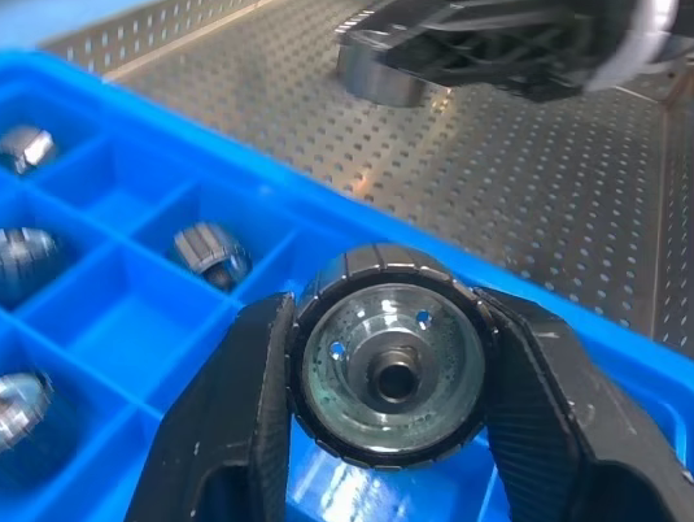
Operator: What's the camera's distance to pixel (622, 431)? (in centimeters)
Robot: Depth: 5.9 cm.
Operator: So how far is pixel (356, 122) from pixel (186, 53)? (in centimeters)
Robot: roughly 15.2 cm
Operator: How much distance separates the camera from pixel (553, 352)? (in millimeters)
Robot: Somewhere near 70 mm.
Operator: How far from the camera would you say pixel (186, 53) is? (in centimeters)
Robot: Approximately 40.1 cm.
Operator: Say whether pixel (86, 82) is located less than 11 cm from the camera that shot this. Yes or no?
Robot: No
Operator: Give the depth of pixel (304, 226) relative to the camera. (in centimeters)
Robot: About 23.3 cm from the camera.
